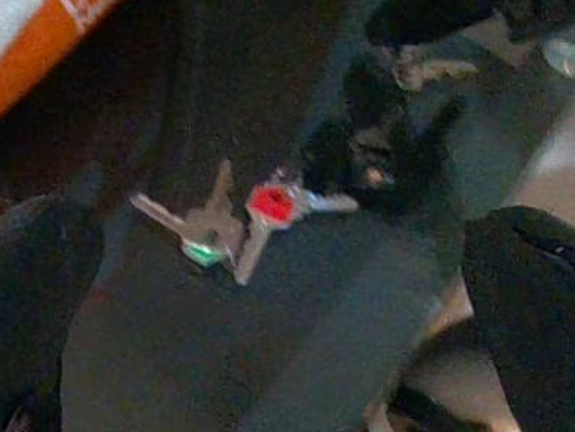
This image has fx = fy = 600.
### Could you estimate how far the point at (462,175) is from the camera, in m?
~0.322 meters.

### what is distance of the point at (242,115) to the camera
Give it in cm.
~30.3 centimeters.

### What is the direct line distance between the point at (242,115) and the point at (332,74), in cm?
~6.1 centimeters.

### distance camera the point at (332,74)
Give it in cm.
~33.2 centimeters.

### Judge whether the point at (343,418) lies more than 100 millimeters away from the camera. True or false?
True.

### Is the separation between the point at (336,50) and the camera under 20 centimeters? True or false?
False.

